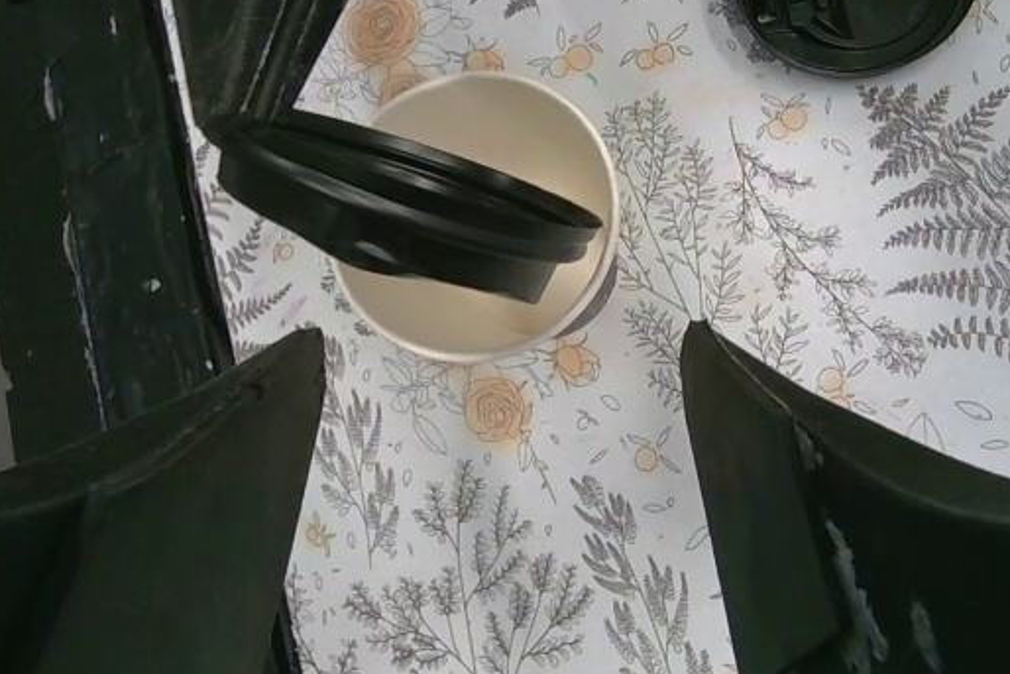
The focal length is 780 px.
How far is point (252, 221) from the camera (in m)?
0.37
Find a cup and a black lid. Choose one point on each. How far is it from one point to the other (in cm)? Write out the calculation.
Cup: at (498, 120), depth ≈ 25.3 cm
Black lid: at (393, 205), depth ≈ 13.4 cm
Gap across the image ≈ 3.8 cm
Depth gap = 25.3 - 13.4 = 11.9 cm
Distance = sqrt(gap across the image^2 + depth gap^2) = sqrt(3.8^2 + 11.9^2) = 12.5 cm
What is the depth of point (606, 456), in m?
0.31
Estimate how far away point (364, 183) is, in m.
0.14
